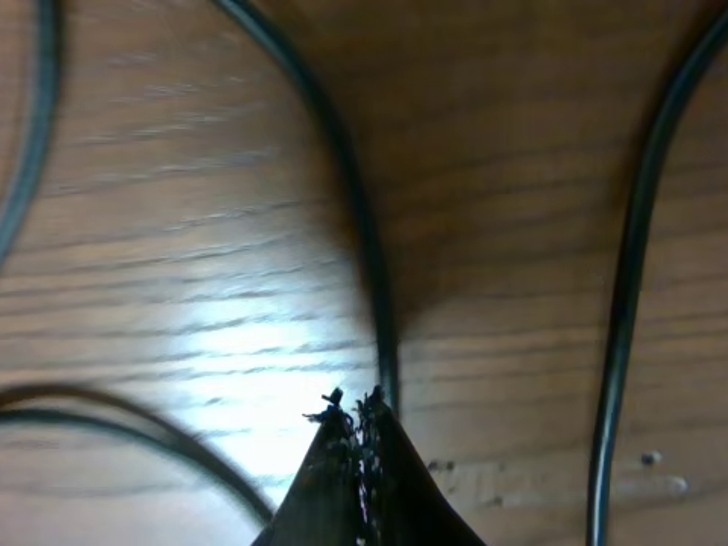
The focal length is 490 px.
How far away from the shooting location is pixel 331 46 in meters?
0.100

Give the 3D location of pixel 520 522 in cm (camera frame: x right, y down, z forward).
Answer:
(4.5, 7.2, 14.3)

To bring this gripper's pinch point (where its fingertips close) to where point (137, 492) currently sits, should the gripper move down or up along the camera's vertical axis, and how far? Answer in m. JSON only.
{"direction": "down", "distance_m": 0.029}

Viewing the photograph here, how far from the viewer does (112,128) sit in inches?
4.13

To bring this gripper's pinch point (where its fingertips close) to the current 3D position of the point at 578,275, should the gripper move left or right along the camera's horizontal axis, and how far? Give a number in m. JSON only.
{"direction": "right", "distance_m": 0.054}

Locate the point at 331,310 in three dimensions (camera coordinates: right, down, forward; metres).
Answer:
(-0.008, 0.009, 0.120)

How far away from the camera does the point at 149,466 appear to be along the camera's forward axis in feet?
0.447

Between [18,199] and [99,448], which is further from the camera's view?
[99,448]

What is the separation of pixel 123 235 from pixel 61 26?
1.78 inches

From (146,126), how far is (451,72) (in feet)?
0.217

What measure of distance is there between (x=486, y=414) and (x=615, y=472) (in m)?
0.041

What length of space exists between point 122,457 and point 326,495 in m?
0.098

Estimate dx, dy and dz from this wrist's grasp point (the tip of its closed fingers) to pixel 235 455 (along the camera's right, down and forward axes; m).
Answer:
(-0.032, 0.016, 0.040)

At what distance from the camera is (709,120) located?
0.105 metres

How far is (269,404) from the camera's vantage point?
129 mm

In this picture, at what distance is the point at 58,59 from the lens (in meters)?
0.100

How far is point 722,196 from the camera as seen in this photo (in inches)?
4.36

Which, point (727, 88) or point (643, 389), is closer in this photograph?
point (727, 88)

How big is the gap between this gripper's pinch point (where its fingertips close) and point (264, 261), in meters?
0.047

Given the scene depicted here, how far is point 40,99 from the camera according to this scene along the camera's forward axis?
103 millimetres

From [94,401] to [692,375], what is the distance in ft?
0.510

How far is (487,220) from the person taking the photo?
0.368 ft

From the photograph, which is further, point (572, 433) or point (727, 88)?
point (572, 433)

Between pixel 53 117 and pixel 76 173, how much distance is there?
1.3cm

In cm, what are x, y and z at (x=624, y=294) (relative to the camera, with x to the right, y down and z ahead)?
(6.1, 0.5, 11.7)
